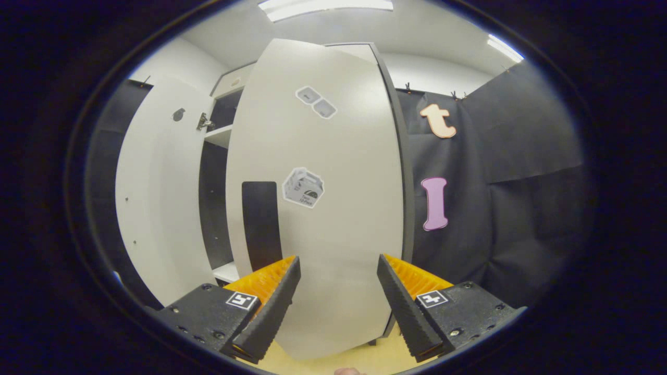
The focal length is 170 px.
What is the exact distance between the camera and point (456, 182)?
2.293 feet

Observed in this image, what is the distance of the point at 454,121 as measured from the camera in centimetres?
71.0

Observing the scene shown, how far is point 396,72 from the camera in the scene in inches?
31.71

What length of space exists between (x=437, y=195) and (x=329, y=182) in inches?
27.27

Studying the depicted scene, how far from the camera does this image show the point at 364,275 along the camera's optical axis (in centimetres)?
23.8

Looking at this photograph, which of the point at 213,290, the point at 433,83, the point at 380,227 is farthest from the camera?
the point at 433,83

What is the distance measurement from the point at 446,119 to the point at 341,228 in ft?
3.182

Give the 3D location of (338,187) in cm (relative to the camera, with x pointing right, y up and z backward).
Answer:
(0.7, 0.7, -24.0)

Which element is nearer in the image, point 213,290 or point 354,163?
point 213,290

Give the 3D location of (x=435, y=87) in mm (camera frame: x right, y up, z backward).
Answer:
(699, 810, -757)

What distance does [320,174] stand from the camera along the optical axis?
238mm

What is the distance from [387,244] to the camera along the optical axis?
24.2 cm

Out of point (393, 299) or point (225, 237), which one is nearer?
point (393, 299)

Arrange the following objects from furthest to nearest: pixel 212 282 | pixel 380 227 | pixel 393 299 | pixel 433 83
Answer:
pixel 433 83 → pixel 212 282 → pixel 380 227 → pixel 393 299

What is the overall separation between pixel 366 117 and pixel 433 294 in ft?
0.901

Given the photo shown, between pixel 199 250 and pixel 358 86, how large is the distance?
0.561 metres

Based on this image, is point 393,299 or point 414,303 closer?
point 414,303

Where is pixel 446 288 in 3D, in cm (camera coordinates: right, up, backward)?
(7.0, -6.9, -6.8)

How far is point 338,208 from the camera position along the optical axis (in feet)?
0.786

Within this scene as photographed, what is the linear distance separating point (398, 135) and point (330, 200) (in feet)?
0.554

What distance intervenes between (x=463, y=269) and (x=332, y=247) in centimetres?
98.7

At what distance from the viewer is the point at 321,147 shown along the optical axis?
0.240 metres

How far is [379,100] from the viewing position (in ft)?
0.825
